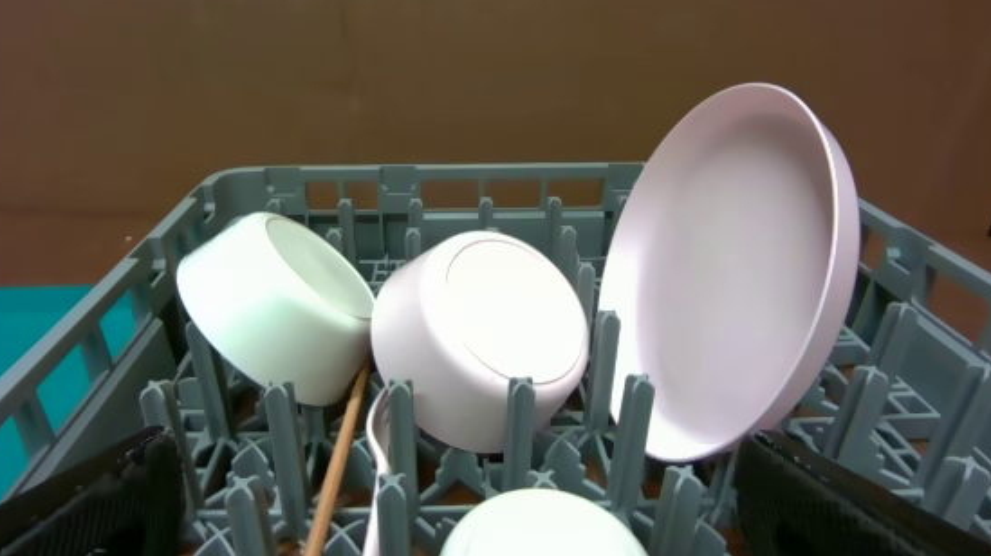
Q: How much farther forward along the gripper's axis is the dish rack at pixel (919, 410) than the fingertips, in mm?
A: 201 mm.
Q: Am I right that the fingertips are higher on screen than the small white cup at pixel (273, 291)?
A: No.
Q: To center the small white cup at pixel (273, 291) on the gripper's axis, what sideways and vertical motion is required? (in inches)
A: Left by 3.6 in and down by 2.7 in.
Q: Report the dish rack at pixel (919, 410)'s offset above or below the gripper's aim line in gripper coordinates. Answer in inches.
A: Down by 6.3 in.
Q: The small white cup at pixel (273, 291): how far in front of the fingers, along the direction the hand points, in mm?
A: 178 mm.
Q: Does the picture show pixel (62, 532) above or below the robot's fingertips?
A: Below.
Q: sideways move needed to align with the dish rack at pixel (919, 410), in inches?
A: Right by 10.6 in.
